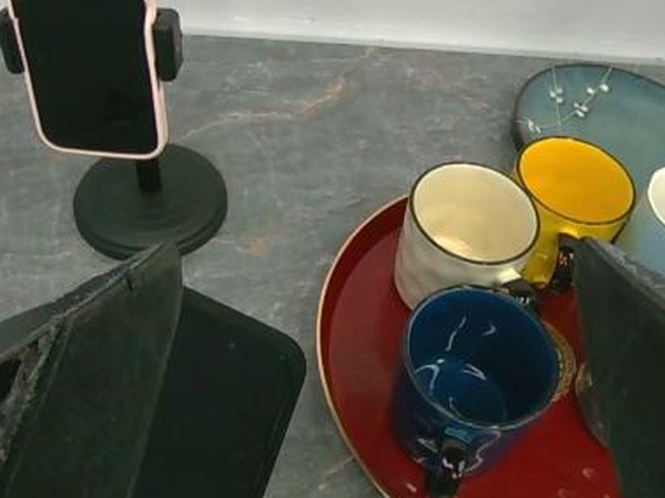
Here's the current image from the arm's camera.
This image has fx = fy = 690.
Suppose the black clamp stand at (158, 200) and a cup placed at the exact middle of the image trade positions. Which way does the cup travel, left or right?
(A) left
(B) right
A
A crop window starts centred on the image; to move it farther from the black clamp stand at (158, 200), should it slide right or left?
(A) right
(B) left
A
